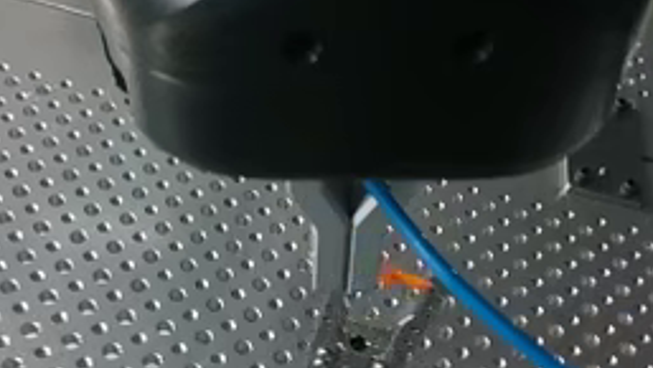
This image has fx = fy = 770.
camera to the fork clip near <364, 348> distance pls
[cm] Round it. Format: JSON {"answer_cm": 25}
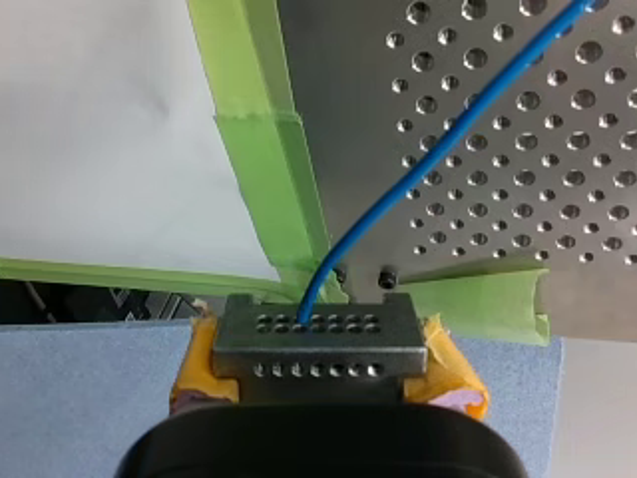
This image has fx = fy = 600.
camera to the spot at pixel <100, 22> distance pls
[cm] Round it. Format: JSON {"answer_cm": 27}
